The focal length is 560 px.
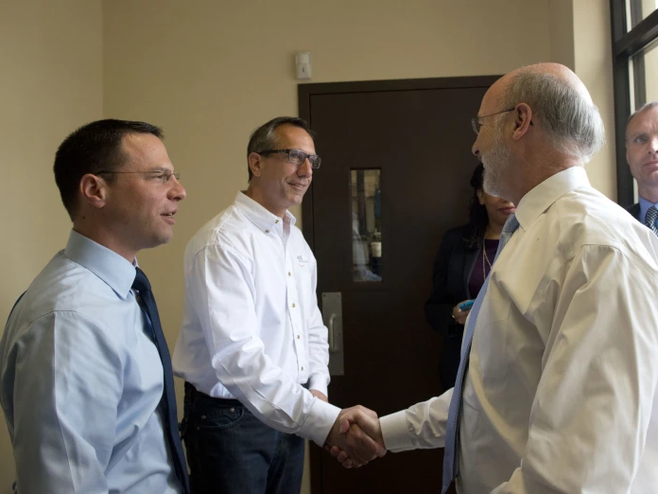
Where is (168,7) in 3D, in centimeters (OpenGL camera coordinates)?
(-90, 134, -313)

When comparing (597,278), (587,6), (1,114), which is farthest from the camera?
(587,6)

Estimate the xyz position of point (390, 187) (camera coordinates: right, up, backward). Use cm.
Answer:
(34, 32, -304)

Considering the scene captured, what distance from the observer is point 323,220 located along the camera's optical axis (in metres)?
3.05

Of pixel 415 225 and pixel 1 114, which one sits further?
pixel 415 225

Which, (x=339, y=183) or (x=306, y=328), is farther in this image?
(x=339, y=183)

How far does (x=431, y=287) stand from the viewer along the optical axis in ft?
9.88

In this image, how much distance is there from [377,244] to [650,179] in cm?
142

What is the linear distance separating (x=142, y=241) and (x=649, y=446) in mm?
1230

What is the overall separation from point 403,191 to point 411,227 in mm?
202

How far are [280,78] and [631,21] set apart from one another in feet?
5.75

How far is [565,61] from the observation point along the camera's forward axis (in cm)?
276

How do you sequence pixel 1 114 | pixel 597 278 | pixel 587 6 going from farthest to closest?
pixel 587 6
pixel 1 114
pixel 597 278

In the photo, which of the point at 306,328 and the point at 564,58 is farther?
the point at 564,58

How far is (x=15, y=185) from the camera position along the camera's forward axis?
7.29ft

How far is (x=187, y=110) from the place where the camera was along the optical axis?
10.3ft

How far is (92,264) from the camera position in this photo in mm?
1308

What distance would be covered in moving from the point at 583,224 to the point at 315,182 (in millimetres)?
2096

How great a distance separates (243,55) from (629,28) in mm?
1943

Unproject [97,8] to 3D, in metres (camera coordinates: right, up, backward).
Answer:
(-1.28, 1.33, -3.10)

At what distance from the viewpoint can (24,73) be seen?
231 centimetres

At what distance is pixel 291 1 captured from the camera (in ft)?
10.1

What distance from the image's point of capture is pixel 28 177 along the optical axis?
91.1 inches
